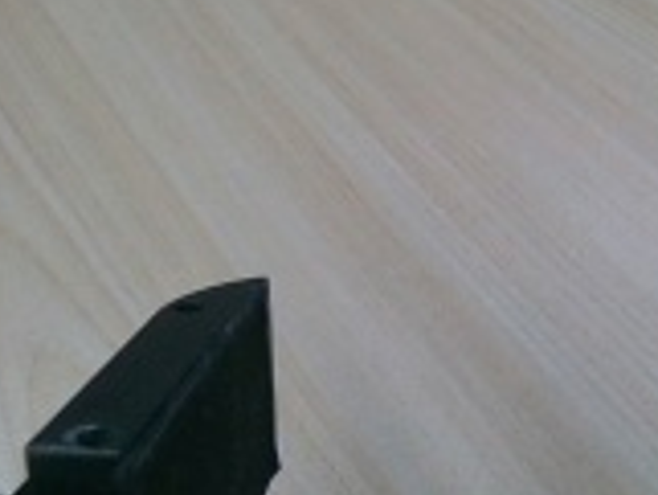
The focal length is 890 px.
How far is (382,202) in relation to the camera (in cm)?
18.0

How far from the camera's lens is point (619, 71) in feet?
0.63

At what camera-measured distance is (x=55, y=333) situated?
175 mm

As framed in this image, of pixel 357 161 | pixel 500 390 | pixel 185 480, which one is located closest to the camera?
pixel 185 480

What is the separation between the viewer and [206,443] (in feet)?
0.27

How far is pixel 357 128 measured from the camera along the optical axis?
0.642 ft

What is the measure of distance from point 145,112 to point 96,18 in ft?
0.14

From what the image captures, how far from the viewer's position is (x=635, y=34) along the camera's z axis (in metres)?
0.20

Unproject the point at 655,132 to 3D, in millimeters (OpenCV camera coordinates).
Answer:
(68, -24, 178)

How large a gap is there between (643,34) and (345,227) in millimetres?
85

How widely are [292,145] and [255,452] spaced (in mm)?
109

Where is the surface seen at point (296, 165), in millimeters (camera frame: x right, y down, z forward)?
(-6, -17, 192)

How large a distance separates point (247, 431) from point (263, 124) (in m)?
0.12

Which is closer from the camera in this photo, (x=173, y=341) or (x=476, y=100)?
(x=173, y=341)

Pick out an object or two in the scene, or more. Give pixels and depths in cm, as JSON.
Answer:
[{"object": "table", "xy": [529, 190], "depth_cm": 17.5}]

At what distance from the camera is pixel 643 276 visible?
15.6cm

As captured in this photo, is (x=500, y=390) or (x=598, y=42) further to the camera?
(x=598, y=42)

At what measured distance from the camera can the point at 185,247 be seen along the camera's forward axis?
0.600ft
